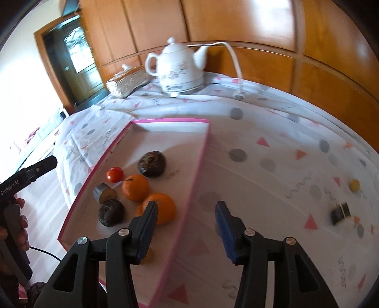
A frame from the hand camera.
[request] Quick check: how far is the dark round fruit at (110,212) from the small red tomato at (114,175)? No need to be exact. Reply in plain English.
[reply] Roughly 7 centimeters in a straight line.
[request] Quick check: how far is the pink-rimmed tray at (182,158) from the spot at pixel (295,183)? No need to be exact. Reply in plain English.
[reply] Roughly 20 centimeters in a straight line.
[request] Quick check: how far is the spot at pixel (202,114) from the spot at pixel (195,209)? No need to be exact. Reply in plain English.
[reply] Roughly 22 centimeters in a straight line.
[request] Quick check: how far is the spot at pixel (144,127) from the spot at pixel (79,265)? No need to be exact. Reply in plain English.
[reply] Roughly 30 centimeters in a straight line.
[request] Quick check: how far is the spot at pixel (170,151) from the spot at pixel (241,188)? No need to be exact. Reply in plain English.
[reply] Roughly 14 centimeters in a straight line.
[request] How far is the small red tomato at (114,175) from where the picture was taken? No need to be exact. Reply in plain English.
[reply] Somewhere near 22 centimeters.
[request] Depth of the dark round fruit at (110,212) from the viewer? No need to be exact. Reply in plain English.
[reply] Roughly 17 centimeters.
